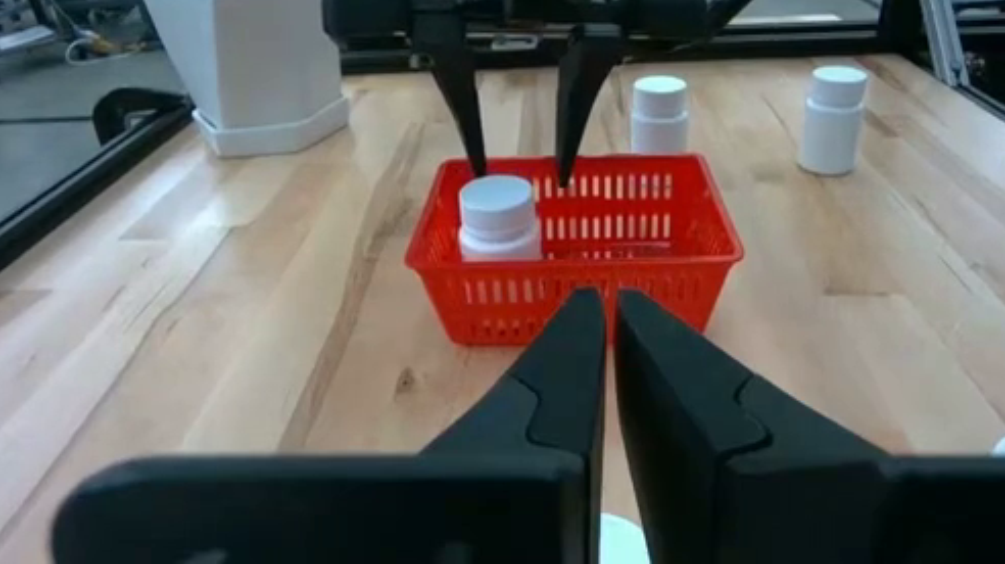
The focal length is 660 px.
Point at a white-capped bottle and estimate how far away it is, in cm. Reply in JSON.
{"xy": [658, 113], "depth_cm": 45.3}
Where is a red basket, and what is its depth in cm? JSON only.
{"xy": [636, 227], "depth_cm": 40.0}
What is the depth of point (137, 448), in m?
0.290
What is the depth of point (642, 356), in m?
0.082
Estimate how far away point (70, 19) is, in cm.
342.0
